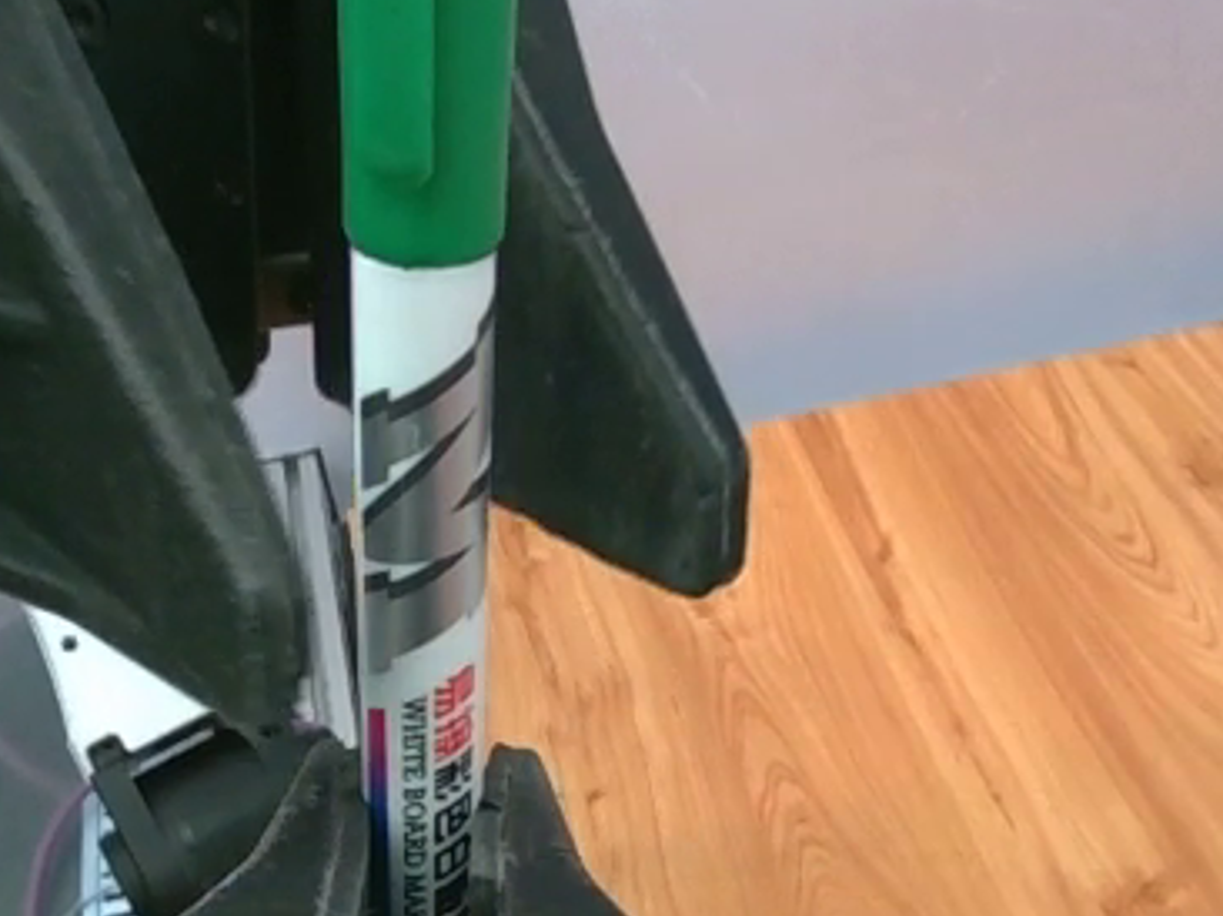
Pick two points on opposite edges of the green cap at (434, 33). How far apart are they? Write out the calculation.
True size ≈ 1.0 cm
Edges: (342, 33), (512, 33)
Size in pixels = 512 − 342 = 170 px
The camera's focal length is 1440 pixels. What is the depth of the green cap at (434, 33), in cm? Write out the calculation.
Distance from the camera = focal length × true size / size in pixels = 1440 × 1.0 / 170 = 8.5 cm
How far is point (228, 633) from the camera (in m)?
0.103
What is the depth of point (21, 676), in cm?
72.4
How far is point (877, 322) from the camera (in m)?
0.805
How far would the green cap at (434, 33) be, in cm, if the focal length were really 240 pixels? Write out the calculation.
Distance from the camera = focal length × true size / size in pixels = 240 × 1.0 / 170 = 1.4 cm
